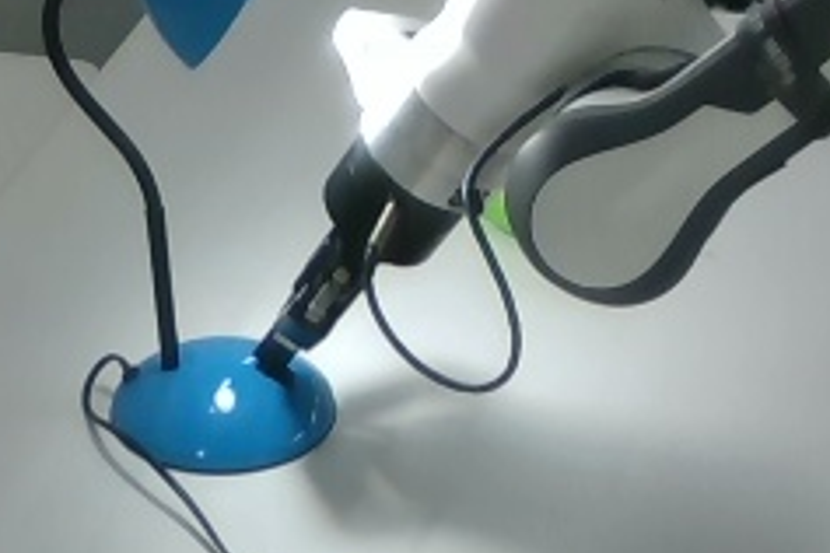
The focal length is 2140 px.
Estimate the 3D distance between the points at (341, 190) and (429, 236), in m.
0.055
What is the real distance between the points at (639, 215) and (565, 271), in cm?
4.9
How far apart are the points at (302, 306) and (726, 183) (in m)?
0.280
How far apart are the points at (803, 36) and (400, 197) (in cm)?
28.2
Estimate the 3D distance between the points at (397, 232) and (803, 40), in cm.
28.0
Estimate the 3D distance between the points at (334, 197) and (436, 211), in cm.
5.8
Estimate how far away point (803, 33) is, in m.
0.951
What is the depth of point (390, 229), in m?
1.178
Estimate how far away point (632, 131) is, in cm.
100.0
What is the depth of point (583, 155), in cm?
101.2
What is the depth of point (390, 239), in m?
1.182
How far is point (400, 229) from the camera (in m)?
1.176
